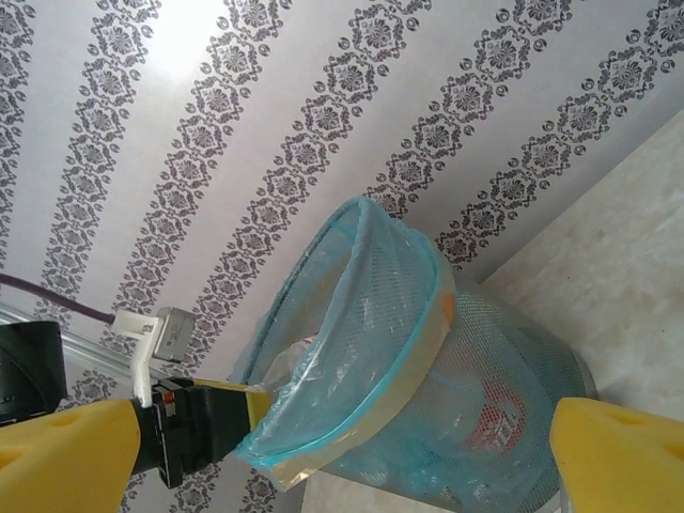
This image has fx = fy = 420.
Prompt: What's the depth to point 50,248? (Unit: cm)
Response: 73.9 cm.

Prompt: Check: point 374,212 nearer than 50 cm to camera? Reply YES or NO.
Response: YES.

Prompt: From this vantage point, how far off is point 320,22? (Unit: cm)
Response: 48.6 cm.

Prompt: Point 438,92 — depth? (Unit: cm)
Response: 51.7 cm.

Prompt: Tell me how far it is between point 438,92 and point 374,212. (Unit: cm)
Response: 25.5 cm.

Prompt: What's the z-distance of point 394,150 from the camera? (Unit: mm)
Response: 568 mm.

